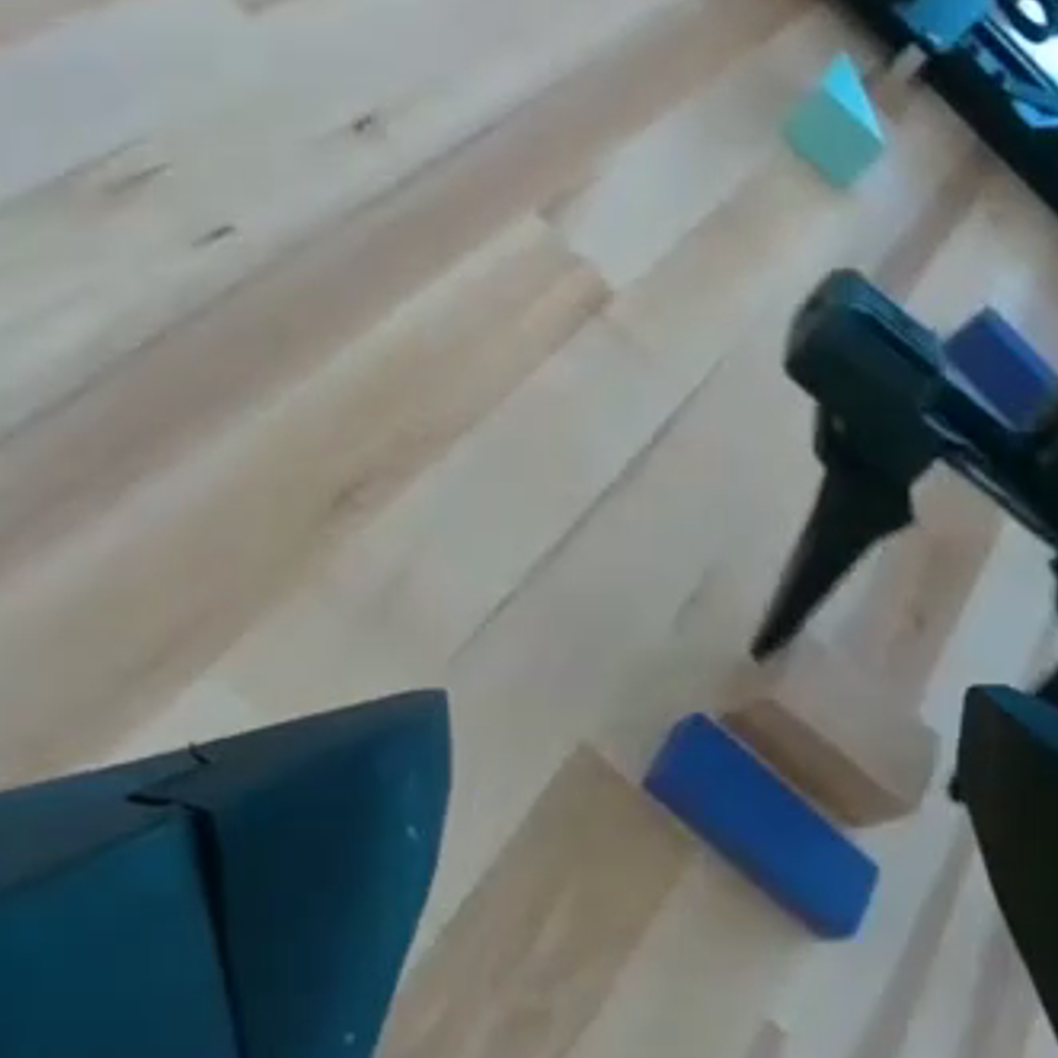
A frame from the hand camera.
<question>Up or down in the image: which way must the light cyan block @ <832, 119> move to reach the blue block @ <717, 787>?</question>
<answer>down</answer>
<question>Relative to the camera, is the blue block @ <717, 787> closer or farther than the light cyan block @ <832, 119>?</question>
<answer>closer</answer>
<question>From what you can see, is the blue block @ <717, 787> too wide to fit between fingers opened to 1.5 cm?</question>
<answer>yes</answer>
<question>Given a maximum jaw aperture of 6 cm, is the light cyan block @ <832, 119> too wide to be grasped between the jaws?</question>
<answer>no</answer>
<question>Which horizontal direction must the light cyan block @ <832, 119> itself travel to be centred in the picture?</question>
<answer>left</answer>
<question>For horizontal centring in the photo, must the blue block @ <717, 787> travel left or right?</question>
<answer>left</answer>
